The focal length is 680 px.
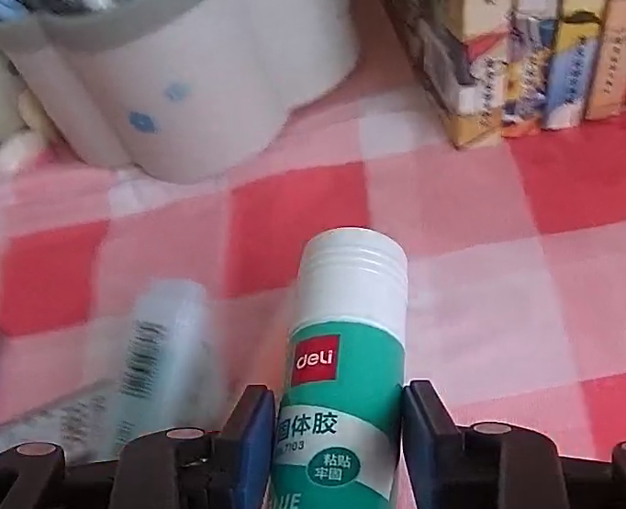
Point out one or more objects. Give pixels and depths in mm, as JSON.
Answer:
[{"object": "glue stick", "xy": [340, 404], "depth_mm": 131}]

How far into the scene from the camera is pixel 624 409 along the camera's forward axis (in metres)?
0.178

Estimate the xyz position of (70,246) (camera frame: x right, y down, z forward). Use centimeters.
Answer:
(-10.4, -0.3, 28.2)

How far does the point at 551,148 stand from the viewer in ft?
0.801

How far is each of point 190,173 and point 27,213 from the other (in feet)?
0.285

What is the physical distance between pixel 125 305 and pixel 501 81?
6.35 inches

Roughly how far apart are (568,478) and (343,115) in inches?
8.54

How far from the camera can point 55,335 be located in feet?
0.839

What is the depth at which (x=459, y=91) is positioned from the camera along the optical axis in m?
0.234

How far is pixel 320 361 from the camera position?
13.8cm

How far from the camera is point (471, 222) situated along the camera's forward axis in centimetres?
23.4

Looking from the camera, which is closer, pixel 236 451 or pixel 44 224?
pixel 236 451

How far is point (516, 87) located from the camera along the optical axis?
235mm

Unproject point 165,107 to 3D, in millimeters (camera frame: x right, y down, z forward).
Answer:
(-56, -55, 250)

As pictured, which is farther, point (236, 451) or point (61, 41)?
point (61, 41)

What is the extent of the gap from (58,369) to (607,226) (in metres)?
0.205

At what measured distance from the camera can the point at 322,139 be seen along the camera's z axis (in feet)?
0.911

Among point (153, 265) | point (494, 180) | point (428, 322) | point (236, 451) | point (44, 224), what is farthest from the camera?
point (44, 224)
